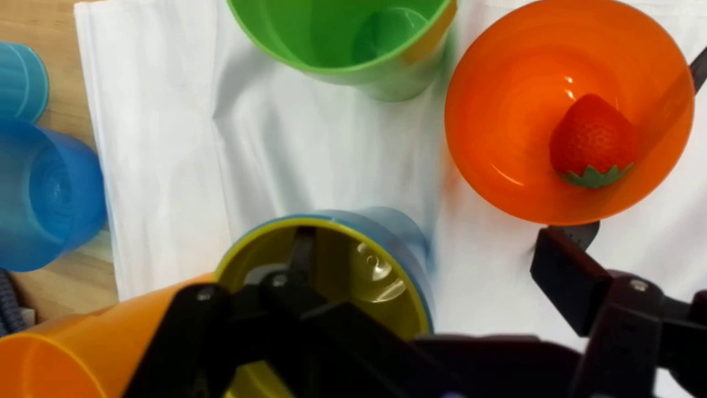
depth of the strawberry
a. 5 inches
b. 8 inches
c. 27 inches
d. 15 inches
b. 8 inches
The strawberry at x=592, y=139 and the blue bowl at x=52, y=199: distance?
a. 23 inches
b. 16 inches
b. 16 inches
What is the distance between the orange bowl at x=565, y=48 and the orange cup at x=57, y=361, measured point to point?
a. 13 inches
b. 22 inches
a. 13 inches
Measured side to side, is the strawberry larger than 0.9 inches?
a. Yes
b. No
a. Yes
